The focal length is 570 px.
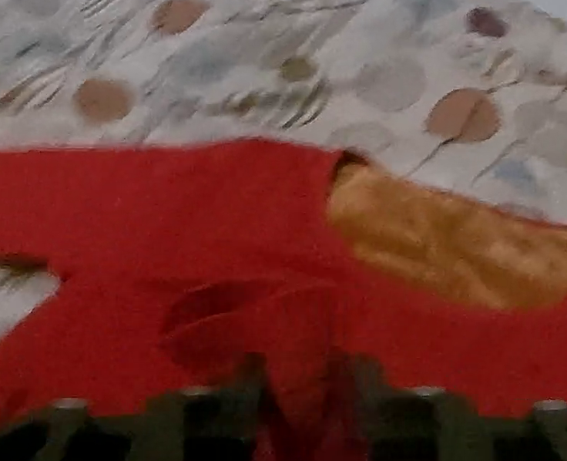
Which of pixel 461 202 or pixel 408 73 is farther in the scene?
pixel 408 73

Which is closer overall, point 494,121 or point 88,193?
point 88,193

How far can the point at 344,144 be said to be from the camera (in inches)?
16.77

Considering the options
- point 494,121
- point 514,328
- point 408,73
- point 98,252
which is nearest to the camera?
point 514,328

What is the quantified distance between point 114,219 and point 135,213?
0.01 metres

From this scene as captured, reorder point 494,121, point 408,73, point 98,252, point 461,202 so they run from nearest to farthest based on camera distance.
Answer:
point 98,252, point 461,202, point 494,121, point 408,73

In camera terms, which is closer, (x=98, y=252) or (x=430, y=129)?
(x=98, y=252)

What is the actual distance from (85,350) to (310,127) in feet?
0.89

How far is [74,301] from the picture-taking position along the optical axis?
268 mm

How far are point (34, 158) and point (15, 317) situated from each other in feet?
0.54

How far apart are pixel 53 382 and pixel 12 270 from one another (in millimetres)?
121

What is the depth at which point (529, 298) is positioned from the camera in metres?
0.28

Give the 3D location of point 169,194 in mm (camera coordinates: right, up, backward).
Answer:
(-68, 21, -341)

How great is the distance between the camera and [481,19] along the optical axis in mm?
524

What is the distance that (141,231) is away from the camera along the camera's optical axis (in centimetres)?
31.3

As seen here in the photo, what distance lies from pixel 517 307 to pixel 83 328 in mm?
213

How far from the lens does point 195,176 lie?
0.36 meters

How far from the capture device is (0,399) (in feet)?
0.70

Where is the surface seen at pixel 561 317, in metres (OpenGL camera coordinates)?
(0.140, -0.045, -0.266)

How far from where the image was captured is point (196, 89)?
496 mm

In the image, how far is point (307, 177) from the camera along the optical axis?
0.35 m

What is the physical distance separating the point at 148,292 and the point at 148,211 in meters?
0.07

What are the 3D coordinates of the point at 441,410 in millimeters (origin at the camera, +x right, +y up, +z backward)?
(26, -30, -90)
